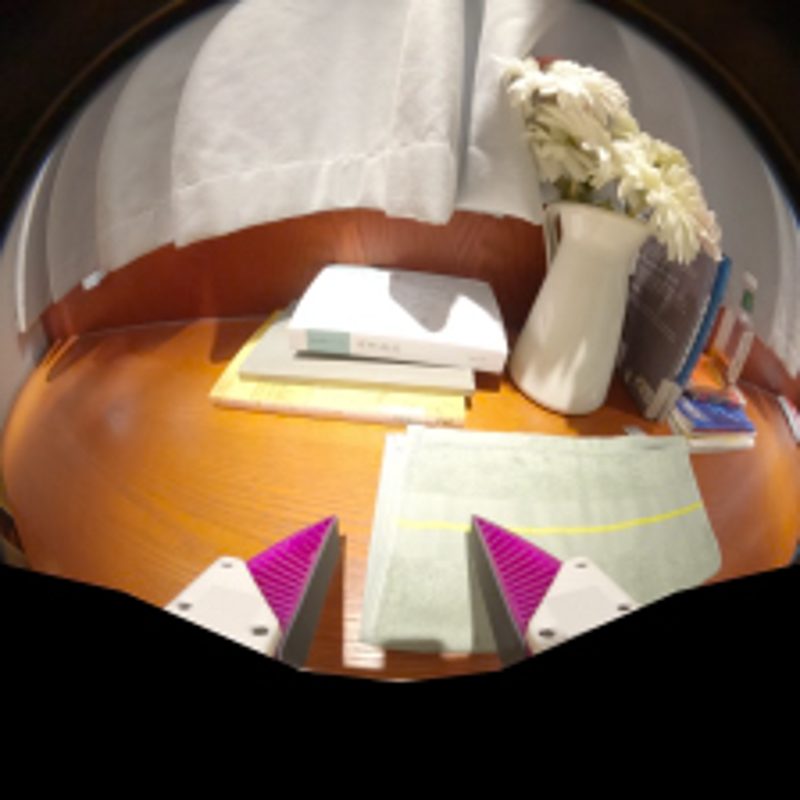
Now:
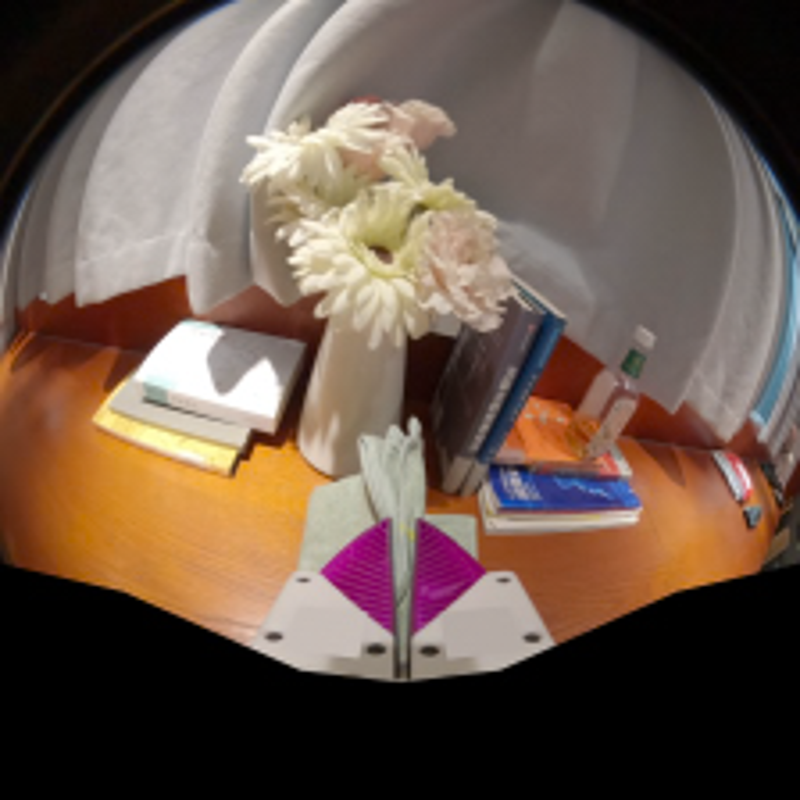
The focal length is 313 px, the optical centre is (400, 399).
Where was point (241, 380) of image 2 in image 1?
[449, 316]
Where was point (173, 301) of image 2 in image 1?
[310, 246]
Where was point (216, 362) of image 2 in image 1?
[405, 300]
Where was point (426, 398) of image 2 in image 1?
hidden
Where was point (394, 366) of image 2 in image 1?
[625, 292]
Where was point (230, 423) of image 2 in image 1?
[444, 365]
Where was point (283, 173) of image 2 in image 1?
[580, 97]
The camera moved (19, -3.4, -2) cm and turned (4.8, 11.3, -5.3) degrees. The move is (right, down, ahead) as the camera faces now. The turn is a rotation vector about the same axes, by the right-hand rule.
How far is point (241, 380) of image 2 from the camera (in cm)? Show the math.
In image 1: (449, 316)
Lens distortion: too large to triangulate
Depth ≈ 35.1 cm
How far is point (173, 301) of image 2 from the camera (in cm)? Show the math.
In image 1: (310, 246)
Lens distortion: too large to triangulate
Depth ≈ 39.8 cm
